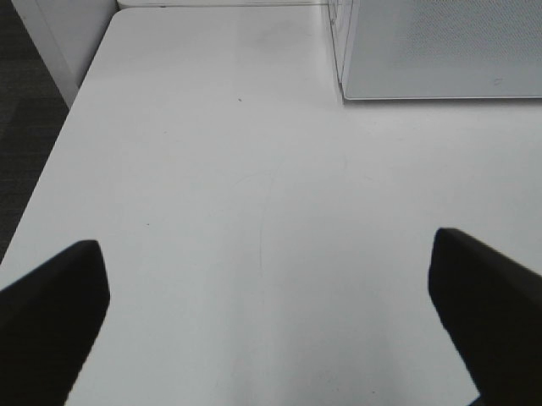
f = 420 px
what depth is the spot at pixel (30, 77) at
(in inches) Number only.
71
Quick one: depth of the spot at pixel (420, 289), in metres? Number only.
0.38
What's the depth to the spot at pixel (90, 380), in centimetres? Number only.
33
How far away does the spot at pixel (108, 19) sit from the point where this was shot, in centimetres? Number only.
66
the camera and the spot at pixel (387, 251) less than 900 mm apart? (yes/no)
Yes.
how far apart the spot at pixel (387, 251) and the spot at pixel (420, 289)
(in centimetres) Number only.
4
